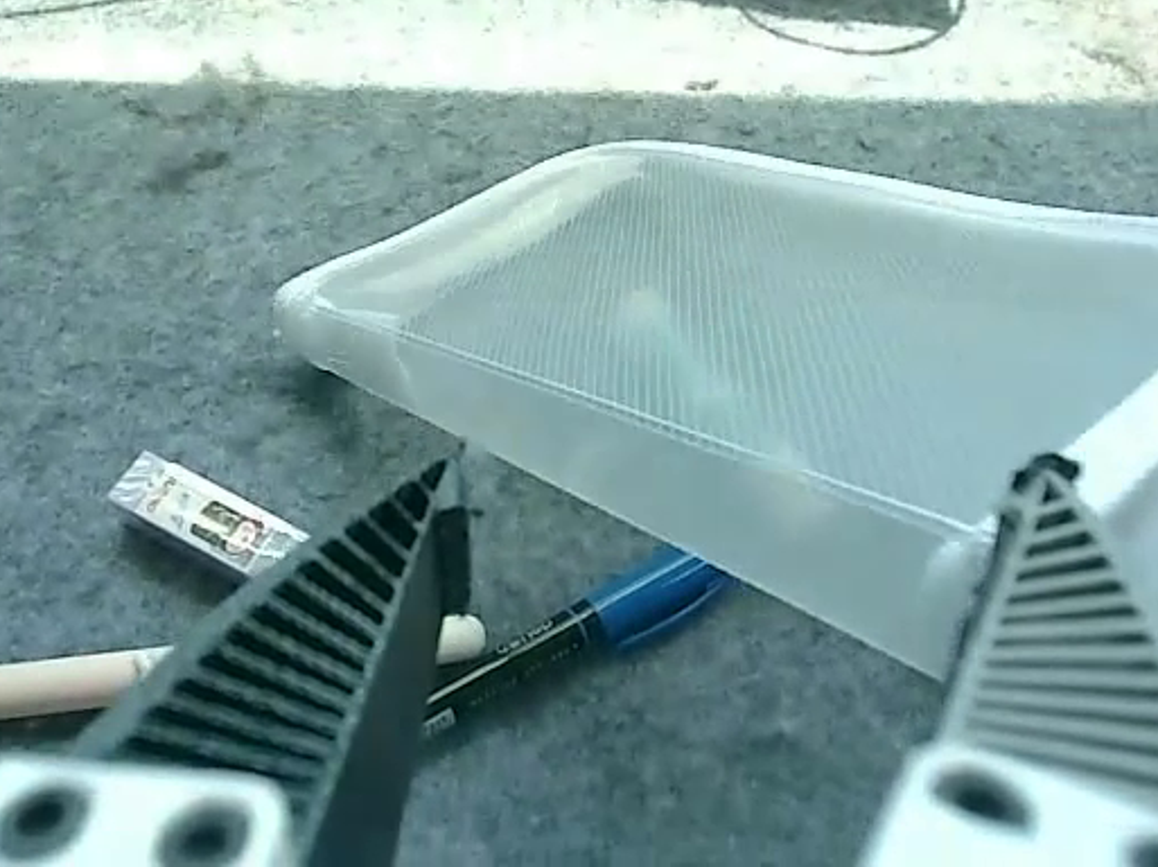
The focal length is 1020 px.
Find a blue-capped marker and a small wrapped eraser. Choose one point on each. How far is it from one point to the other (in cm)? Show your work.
Blue-capped marker: at (565, 633), depth ≈ 25.4 cm
Small wrapped eraser: at (204, 511), depth ≈ 26.5 cm
Gap across the image ≈ 9.7 cm
Depth gap = 26.5 - 25.4 = 1.1 cm
Straight-line distance = √(gap across the image² + depth gap²) = √(9.7² + 1.1²) = 9.8 cm
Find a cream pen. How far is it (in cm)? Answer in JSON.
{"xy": [34, 687], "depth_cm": 24.3}
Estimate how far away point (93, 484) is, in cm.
28.5
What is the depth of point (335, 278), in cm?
29.2
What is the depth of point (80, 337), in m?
0.313
